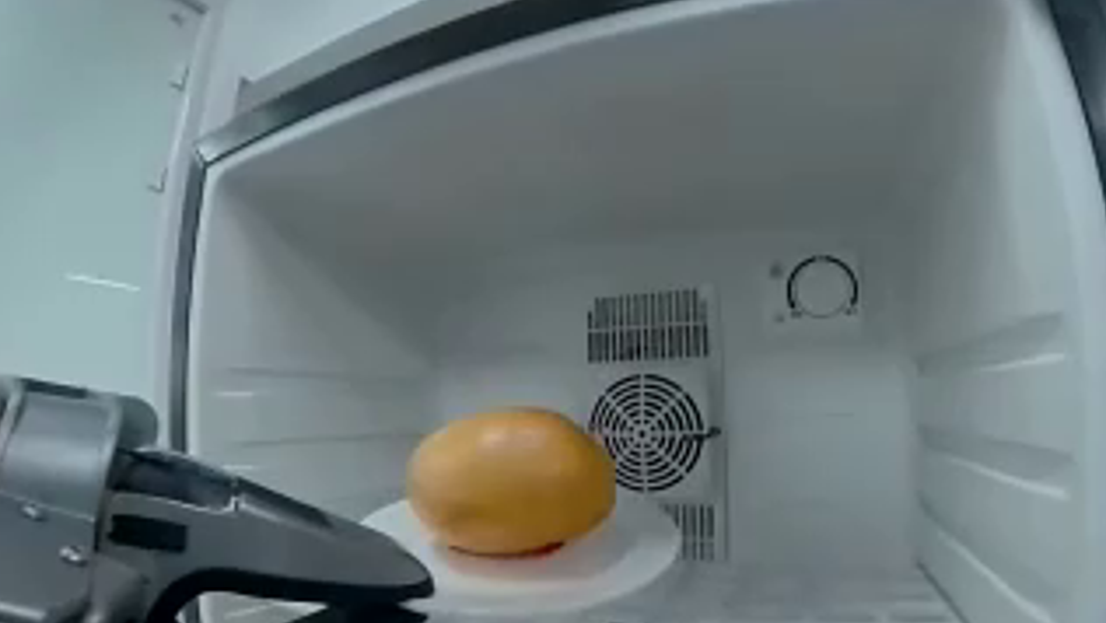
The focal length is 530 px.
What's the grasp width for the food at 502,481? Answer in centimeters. 5.8 centimeters
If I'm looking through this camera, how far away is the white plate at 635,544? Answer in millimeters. 233 millimeters
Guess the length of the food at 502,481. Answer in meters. 0.084 meters
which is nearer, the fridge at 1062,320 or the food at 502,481 the fridge
